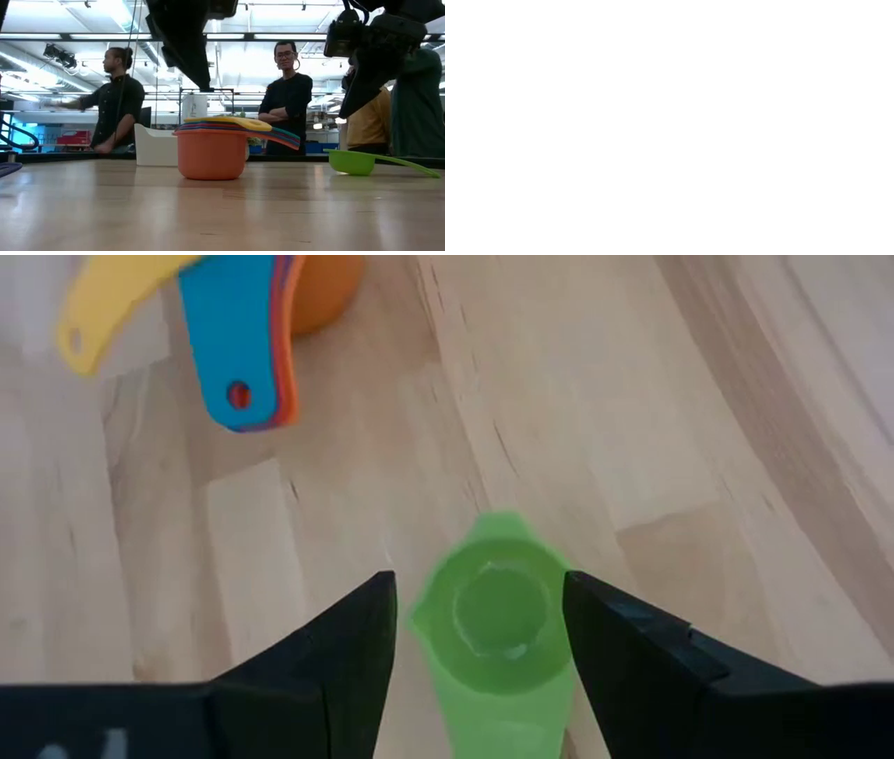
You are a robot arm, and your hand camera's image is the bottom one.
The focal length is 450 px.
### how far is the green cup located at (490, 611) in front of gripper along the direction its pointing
To be level with the green cup located at (490, 611), the gripper must still advance 5.5 centimeters.

